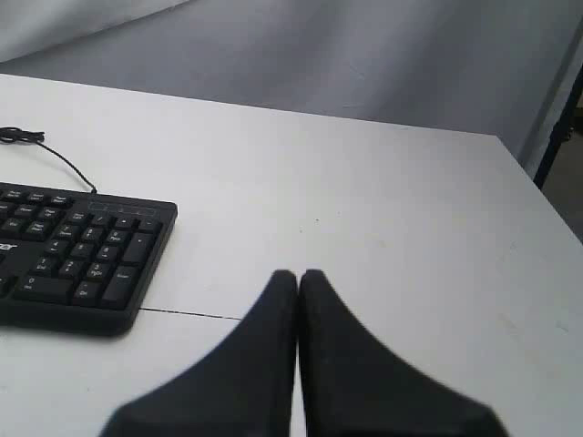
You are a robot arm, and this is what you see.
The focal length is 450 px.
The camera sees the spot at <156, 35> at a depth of 0.878 m.
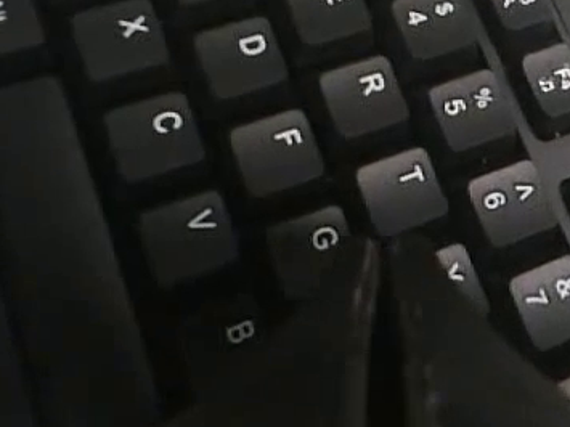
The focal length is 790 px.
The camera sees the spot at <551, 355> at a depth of 0.139 m.
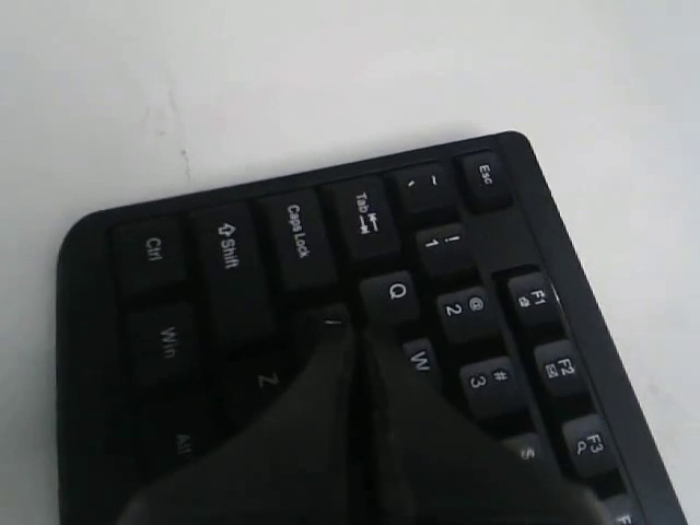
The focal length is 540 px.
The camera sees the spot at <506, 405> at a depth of 0.134 m.
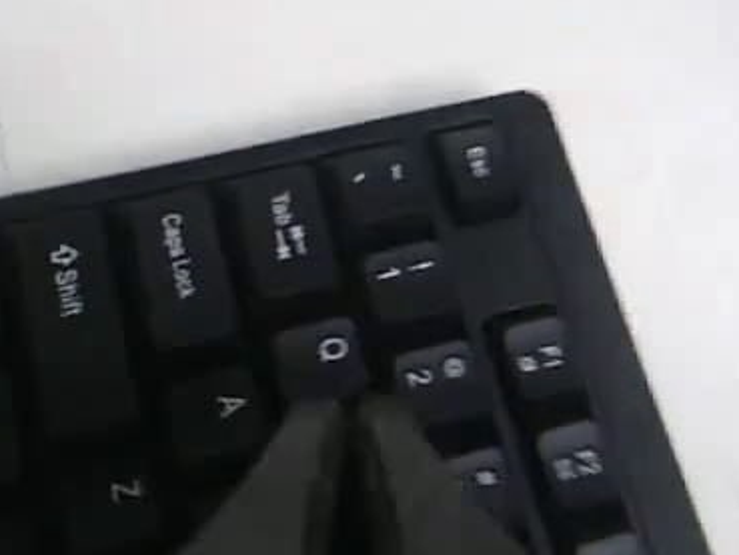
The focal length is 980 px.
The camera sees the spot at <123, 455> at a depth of 0.157 m.
